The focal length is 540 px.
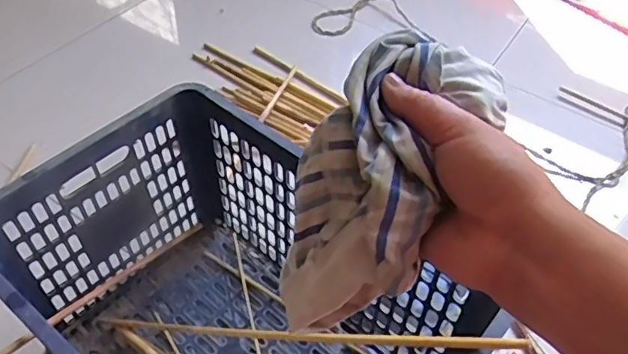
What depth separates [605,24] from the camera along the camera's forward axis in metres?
1.389

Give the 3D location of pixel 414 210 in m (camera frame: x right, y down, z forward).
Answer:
(0.050, 0.017, 0.271)

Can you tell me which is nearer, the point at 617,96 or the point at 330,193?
the point at 330,193

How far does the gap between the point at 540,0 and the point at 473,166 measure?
1366 mm

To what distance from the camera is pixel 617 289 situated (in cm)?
22.8

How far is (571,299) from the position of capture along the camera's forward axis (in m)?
0.233

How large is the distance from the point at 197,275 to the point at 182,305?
0.173 feet

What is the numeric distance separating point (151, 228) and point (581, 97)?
941mm

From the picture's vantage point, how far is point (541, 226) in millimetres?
237

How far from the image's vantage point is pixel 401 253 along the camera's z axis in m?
0.269

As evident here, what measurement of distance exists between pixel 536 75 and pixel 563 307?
145.5 cm

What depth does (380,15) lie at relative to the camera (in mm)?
1372

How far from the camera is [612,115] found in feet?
3.836

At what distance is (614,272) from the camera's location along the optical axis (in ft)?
0.749

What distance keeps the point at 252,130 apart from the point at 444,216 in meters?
0.428

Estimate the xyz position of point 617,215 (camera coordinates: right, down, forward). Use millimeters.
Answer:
(560, 71, 1006)

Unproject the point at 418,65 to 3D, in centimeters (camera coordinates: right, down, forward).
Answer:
(5.7, -6.1, 29.7)

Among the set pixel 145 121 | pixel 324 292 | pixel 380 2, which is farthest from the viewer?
pixel 380 2

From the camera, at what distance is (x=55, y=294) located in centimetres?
71.4

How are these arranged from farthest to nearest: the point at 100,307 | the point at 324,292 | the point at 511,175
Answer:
the point at 100,307, the point at 324,292, the point at 511,175

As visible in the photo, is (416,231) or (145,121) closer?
(416,231)

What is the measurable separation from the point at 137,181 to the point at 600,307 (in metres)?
0.612

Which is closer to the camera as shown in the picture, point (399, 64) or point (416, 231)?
point (416, 231)
